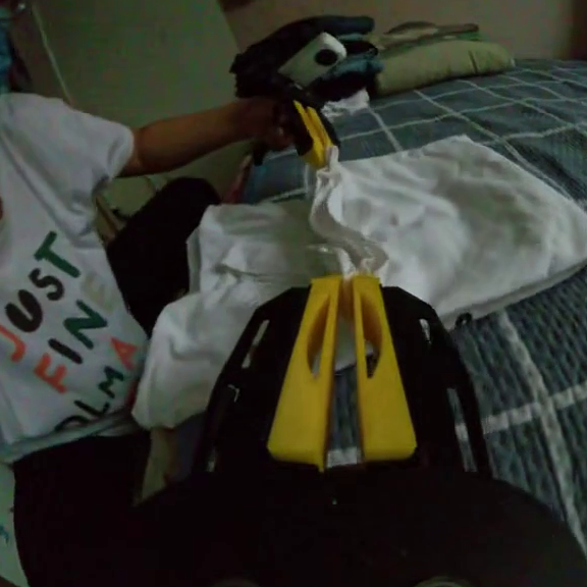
distance camera the surface at <472, 106>
No need to be exact.
Answer:
58 cm
As seen in the photo, which lies farther from the camera: the surface at <251, 176> or the surface at <534, 391>?
Answer:
the surface at <251, 176>
Which lies at the greater depth: the surface at <517, 450> or the surface at <495, 404>?
Answer:
the surface at <495, 404>
Distance of the surface at <425, 103> from the lens? No need to be exact.
Answer:
70 cm
Please compute the straight-line distance between the surface at <425, 103> and the surface at <517, 450>. No need to be exact.
Answer:
93 cm
Camera-to-surface at <527, 405> range? No need to be exact.
Answer:
17 cm
